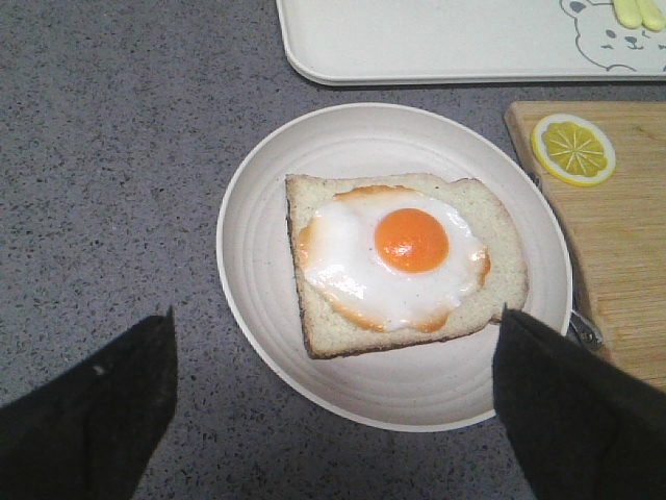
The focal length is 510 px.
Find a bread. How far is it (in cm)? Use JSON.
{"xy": [331, 335], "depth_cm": 26.1}
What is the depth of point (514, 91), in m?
0.400
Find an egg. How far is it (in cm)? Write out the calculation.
Position in the image: (393, 257)
Endpoints: (334, 198), (448, 313)
Size in pixels = sqrt((448 - 334)**2 + (313 - 198)**2) = 162 px
Physical size ~ 8.9 cm
Distance = focal length * physical size / size in pixels = 510 * 8.9 / 162 = 28.0 cm
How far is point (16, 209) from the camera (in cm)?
28.6
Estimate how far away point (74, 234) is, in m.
0.284
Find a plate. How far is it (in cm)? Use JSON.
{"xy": [429, 388], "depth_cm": 26.8}
